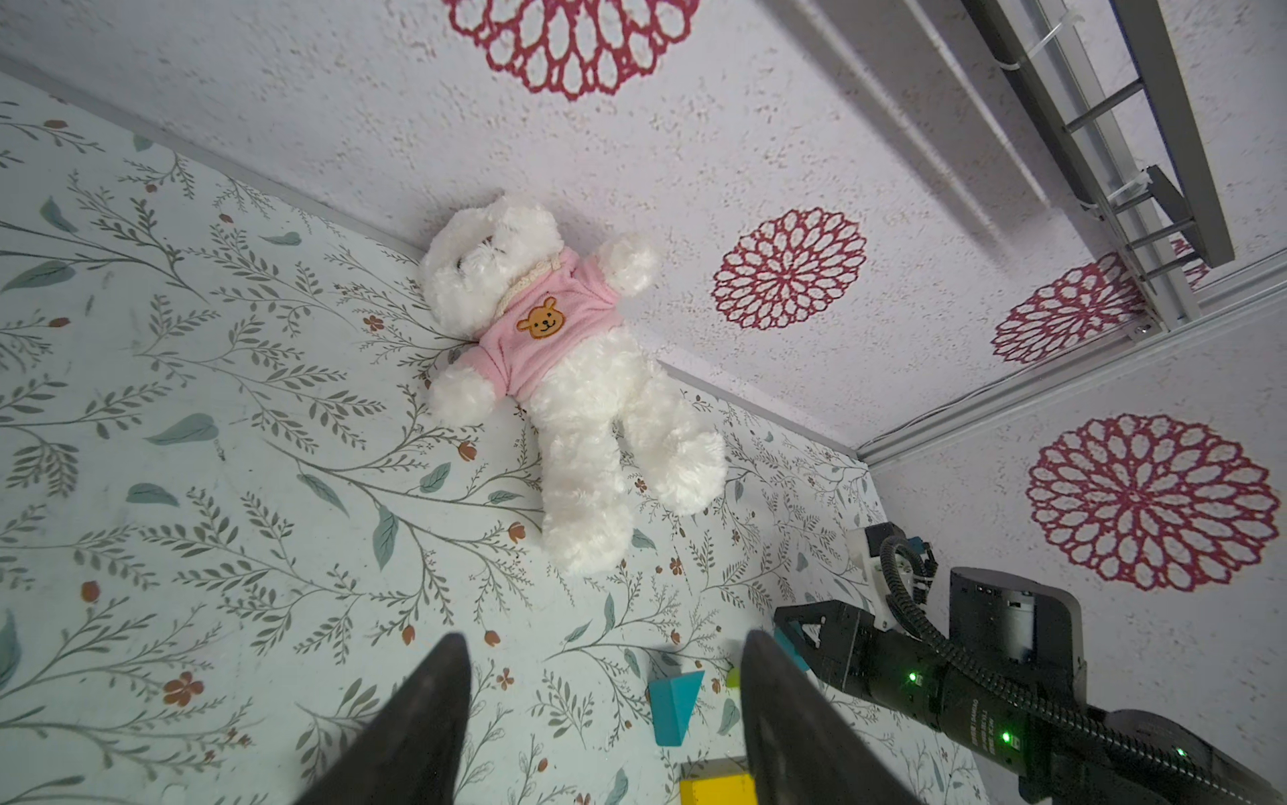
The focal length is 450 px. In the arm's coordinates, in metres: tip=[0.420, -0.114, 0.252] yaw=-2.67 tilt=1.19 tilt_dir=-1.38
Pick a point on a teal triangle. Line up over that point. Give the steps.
Teal triangle: pixel (672, 694)
Going straight down, the gripper lands at: (371, 715)
Error right in the image ≈ 0.205 m
Error up in the image ≈ 0.015 m
Image right, in the arm's axes = (cos(yaw), sin(yaw)) = (cos(-2.67), sin(-2.67)) = (-0.891, -0.454)
Image up, in the arm's axes = (-sin(yaw), cos(yaw)) = (0.454, -0.891)
Move = error right × image right + error up × image up = 0.205 × (-0.891, -0.454) + 0.015 × (0.454, -0.891) = (-0.176, -0.106) m
Target = tip + move = (0.420, -0.114) + (-0.176, -0.106) = (0.244, -0.220) m
Length of the move = √((-0.176)² + (-0.106)²) = 0.205 m
Lined up to begin with (within 0.02 m)? 0.205 ≥ 0.02, so no
